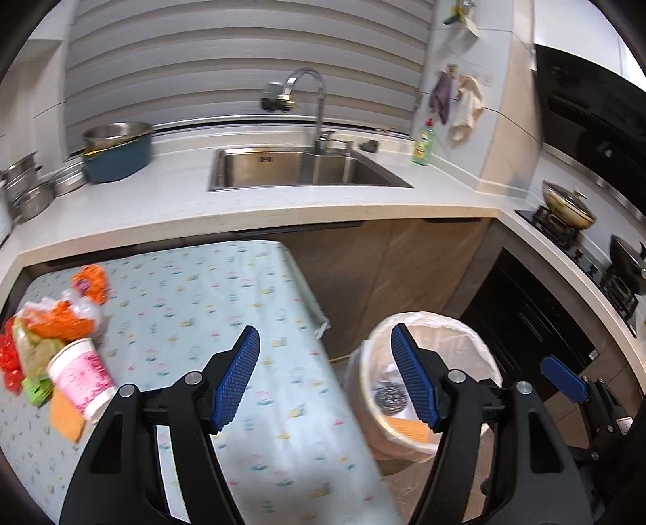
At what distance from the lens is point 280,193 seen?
1.715ft

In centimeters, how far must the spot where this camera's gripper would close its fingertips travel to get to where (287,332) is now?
21.0

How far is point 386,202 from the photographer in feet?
1.84

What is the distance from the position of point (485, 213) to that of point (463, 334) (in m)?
0.56

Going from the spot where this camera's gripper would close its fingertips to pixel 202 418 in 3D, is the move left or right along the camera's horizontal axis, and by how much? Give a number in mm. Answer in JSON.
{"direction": "left", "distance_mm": 37}

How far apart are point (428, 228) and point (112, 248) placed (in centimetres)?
81.0

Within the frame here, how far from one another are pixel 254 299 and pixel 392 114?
1.12 m

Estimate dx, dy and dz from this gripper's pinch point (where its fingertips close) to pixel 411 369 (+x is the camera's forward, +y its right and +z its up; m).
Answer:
(-0.041, 0.036, -0.009)

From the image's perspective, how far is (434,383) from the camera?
0.07 meters

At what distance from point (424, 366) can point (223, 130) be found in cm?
100.7

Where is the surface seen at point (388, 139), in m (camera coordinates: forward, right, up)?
(1.065, 0.309, 0.587)

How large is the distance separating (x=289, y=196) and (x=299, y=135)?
0.55 m

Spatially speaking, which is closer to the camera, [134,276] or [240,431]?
[240,431]

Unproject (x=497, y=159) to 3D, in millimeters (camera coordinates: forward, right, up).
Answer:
(788, 726, 427)

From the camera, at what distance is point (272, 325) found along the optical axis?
1.088 ft

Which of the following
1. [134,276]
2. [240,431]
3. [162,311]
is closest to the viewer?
[240,431]

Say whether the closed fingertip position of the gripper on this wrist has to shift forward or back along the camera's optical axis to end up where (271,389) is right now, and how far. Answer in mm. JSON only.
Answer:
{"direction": "forward", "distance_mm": 127}

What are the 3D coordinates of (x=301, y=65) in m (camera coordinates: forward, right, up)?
(0.764, -0.090, 0.784)

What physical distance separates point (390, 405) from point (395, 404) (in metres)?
0.01

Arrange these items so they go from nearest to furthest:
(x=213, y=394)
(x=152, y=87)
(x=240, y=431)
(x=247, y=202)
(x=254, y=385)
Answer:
(x=213, y=394)
(x=240, y=431)
(x=254, y=385)
(x=247, y=202)
(x=152, y=87)

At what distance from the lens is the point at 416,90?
0.98m

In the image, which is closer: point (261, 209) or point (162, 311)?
point (162, 311)

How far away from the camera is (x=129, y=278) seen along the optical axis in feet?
1.16

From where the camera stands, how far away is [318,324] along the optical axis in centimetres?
65.9

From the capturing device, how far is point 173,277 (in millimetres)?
373

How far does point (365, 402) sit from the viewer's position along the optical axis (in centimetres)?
28.0

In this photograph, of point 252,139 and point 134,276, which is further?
point 252,139
